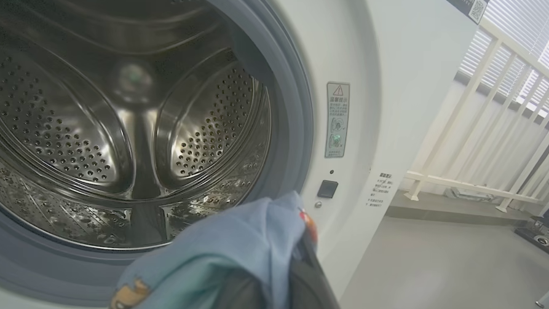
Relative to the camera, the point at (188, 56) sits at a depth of 50 centimetres.
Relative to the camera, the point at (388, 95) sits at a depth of 28 centimetres.
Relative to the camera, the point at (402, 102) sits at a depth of 29 centimetres.
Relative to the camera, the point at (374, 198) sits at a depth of 34 centimetres.
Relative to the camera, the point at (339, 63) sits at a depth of 27 centimetres.
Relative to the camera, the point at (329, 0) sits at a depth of 24 centimetres.
